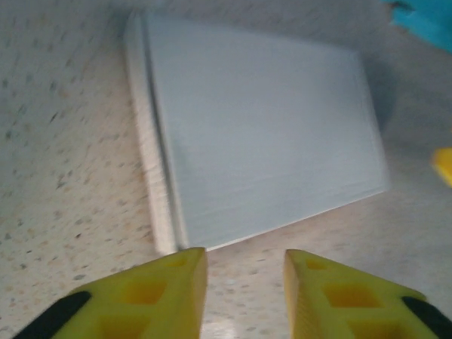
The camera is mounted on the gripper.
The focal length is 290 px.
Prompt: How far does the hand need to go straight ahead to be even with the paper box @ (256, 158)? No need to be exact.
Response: I'd say 0.09m.

